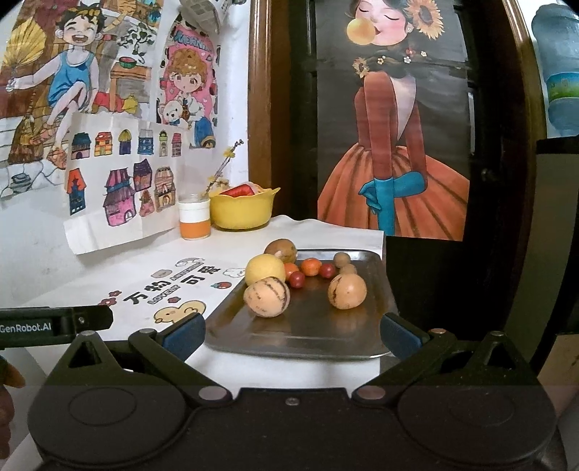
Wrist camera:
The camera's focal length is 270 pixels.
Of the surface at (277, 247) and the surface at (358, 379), the surface at (277, 247) is higher.
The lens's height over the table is 17.0 centimeters.
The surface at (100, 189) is 15.6 centimeters above the table.
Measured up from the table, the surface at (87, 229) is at 8.7 centimeters.
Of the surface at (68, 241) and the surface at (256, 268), the surface at (256, 268) is lower.
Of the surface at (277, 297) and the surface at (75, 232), the surface at (75, 232) is higher.
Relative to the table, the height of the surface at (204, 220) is 4.4 centimeters.
